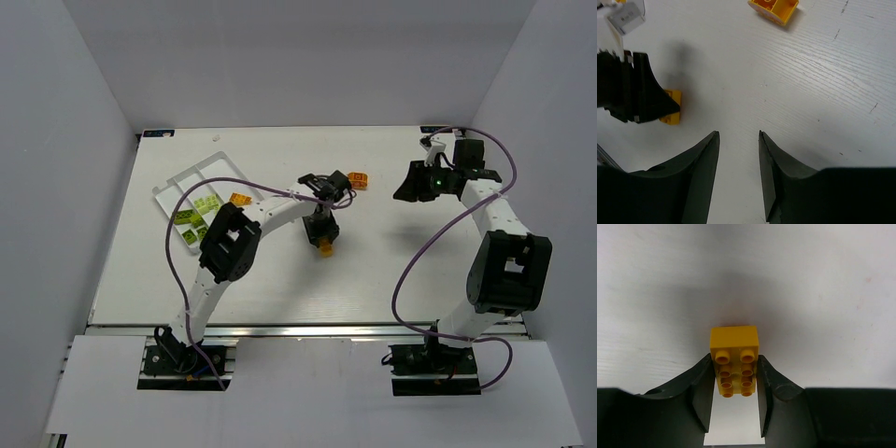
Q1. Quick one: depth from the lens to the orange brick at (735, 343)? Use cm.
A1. 11.9 cm.

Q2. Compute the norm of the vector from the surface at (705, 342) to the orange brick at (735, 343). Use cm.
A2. 3.6 cm.

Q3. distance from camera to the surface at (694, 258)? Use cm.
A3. 10.3 cm.

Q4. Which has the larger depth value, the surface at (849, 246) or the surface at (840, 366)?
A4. The surface at (840, 366).

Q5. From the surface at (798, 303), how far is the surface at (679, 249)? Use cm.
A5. 8.3 cm.

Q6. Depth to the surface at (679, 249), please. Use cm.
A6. 9.9 cm.

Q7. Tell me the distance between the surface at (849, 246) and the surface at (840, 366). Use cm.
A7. 12.0 cm.

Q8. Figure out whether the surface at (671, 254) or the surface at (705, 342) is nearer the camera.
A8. The surface at (671, 254).

